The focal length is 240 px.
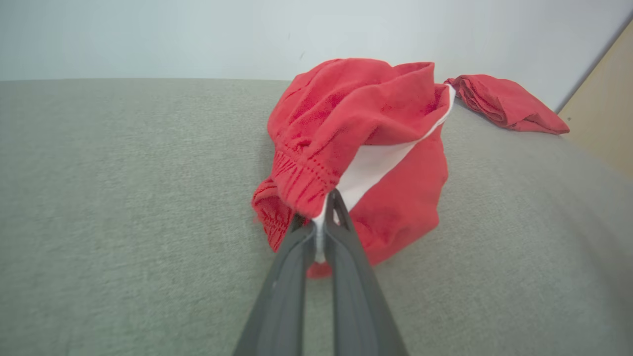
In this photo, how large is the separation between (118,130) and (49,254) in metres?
0.124

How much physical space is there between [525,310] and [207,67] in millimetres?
604

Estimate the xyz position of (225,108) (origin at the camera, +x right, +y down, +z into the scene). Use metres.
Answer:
(-0.102, -0.090, 0.267)

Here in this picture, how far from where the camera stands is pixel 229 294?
0.449ft

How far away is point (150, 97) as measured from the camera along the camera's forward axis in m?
0.259

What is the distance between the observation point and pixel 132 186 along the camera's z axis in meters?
0.171

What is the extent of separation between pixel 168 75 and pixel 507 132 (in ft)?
2.064

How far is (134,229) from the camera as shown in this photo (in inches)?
5.93

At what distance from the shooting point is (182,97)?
0.271 metres

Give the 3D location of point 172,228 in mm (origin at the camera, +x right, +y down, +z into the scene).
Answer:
(-95, 26, 156)

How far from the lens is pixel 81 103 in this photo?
0.230 meters

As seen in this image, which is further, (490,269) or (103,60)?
(103,60)

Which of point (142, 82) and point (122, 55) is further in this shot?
point (122, 55)

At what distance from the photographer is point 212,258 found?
148 mm

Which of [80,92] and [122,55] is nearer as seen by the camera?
[80,92]

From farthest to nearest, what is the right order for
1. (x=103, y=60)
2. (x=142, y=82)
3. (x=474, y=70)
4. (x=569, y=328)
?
1. (x=474, y=70)
2. (x=103, y=60)
3. (x=142, y=82)
4. (x=569, y=328)

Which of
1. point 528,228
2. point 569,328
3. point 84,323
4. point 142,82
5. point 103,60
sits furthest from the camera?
point 103,60

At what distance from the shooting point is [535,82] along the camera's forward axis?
2.908 feet

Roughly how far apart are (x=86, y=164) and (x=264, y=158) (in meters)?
0.135

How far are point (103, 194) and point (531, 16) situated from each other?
3.563 ft

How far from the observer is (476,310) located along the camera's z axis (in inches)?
6.36

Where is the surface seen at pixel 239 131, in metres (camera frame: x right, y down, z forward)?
(-0.077, -0.057, 0.238)

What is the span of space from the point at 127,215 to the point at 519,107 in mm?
541
